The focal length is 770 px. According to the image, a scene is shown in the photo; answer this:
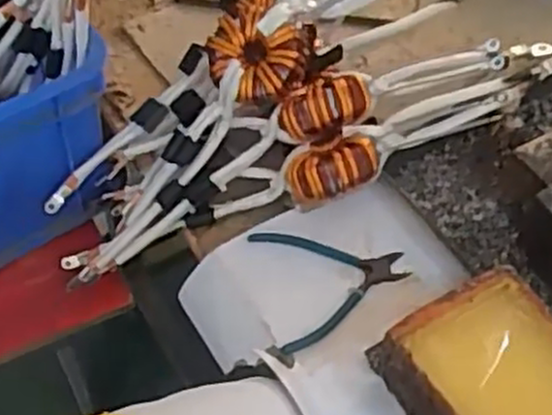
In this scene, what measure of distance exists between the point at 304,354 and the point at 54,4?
402 mm

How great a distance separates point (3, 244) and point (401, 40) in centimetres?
51.7

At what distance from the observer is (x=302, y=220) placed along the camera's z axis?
761mm

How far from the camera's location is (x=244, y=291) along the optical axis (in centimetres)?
72.6

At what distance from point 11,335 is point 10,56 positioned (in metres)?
0.279

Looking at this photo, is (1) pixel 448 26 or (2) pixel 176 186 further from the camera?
(1) pixel 448 26

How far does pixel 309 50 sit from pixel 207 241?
0.219m

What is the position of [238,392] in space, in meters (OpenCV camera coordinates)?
(-0.030, 0.146, 0.607)

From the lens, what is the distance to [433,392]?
0.585m

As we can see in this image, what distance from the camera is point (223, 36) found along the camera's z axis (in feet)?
2.511

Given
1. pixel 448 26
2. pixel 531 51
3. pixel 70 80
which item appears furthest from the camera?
pixel 448 26

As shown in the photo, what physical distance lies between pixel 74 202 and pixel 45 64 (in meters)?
0.140

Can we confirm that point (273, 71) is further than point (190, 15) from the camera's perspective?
No

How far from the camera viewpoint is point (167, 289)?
151.4 centimetres

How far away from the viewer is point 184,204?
763mm

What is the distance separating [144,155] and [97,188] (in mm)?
60

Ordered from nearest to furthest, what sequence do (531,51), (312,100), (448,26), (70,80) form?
(70,80)
(312,100)
(531,51)
(448,26)

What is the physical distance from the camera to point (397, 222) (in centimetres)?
75.3

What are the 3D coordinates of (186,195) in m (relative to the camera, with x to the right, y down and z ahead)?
(-0.089, -0.012, 0.763)

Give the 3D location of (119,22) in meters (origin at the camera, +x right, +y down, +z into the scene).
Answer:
(-0.198, -0.232, 0.985)

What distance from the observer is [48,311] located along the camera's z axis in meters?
0.761

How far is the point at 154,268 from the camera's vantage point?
59.56 inches

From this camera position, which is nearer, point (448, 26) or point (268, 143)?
point (268, 143)
